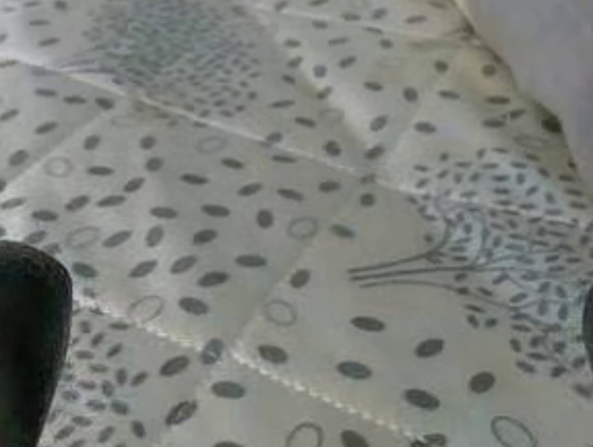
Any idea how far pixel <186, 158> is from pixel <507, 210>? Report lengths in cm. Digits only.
10.6
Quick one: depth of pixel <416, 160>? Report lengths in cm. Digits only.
28.9
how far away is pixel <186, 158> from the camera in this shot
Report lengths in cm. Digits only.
28.6
